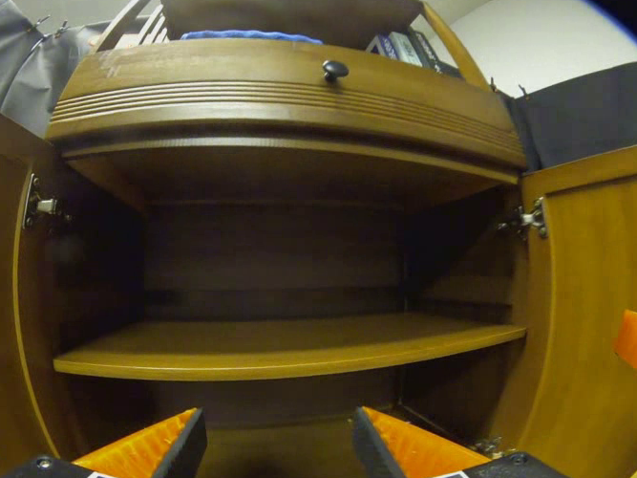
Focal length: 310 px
What's the 3D distance the spot at pixel 289,276 to the spot at pixel 53,367? A rough figure will do. Reply in plain English. -> They're about 44 cm apart.
What's the camera depth reading for the spot at pixel 523,396? A rough figure will do. Reply in plain English. -> The camera is 28 cm from the spot at pixel 523,396.
Looking at this photo, what's the depth of the spot at pixel 371,214? A rough figure will do. Reply in plain English. -> Close to 64 cm.
Tell me the distance from the viewpoint to the spot at pixel 265,373. A rough figure will do. Reply in plain English. -> Looks like 22 cm.
Estimate the distance that separates the spot at pixel 523,396 and the spot at pixel 490,379. A rough figure will do. Reply in plain English. -> About 8 cm apart.
Hey, which is nearer the camera, the spot at pixel 254,320 or the spot at pixel 490,379? Reply in plain English. -> The closer one is the spot at pixel 490,379.
Who is nearer to the camera, the spot at pixel 289,276 or the spot at pixel 53,367? Reply in plain English. -> The spot at pixel 53,367, I think.
How distant is the spot at pixel 371,214 from the spot at pixel 265,373? A rough figure will do. Reply in plain English. -> Estimated: 48 cm.
